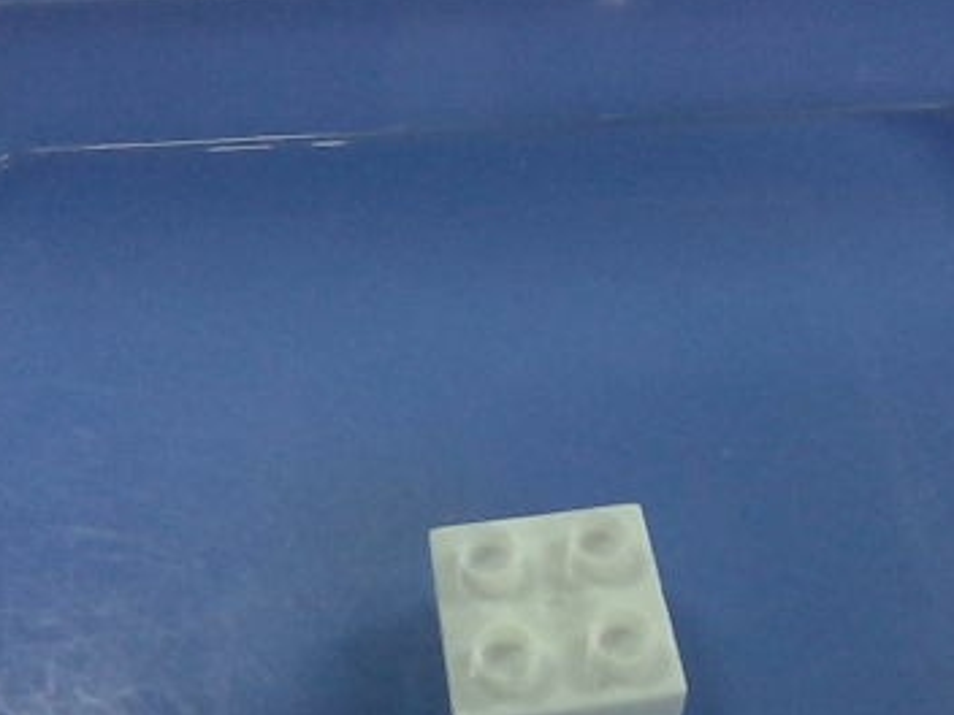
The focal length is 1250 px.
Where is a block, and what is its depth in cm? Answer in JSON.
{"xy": [559, 645], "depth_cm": 17.3}
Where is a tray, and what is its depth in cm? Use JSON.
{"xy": [144, 288], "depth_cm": 23.6}
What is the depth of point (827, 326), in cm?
23.7
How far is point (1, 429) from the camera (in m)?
0.215
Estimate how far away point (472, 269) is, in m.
0.242
